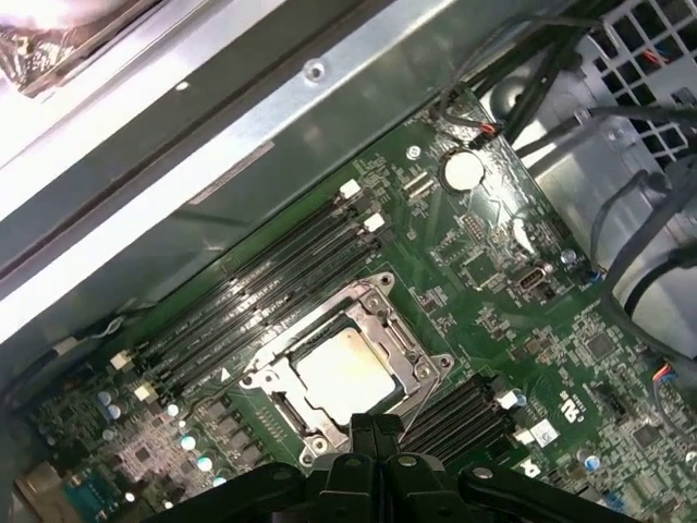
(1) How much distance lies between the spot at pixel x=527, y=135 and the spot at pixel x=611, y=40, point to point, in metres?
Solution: Just about 0.058 metres.
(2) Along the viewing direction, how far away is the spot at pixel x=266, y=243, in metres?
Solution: About 0.234 metres.
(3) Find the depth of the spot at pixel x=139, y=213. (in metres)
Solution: 0.085 metres.
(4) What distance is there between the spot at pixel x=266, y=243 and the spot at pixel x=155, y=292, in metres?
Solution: Close to 0.061 metres.
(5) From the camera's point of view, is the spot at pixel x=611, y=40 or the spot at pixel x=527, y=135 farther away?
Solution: The spot at pixel x=527, y=135 sits farther back.
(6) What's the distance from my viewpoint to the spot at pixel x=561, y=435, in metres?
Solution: 0.243 metres or so.
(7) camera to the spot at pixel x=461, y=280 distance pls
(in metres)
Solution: It's 0.237 metres away.
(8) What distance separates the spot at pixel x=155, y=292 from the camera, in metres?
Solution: 0.215 metres or so.
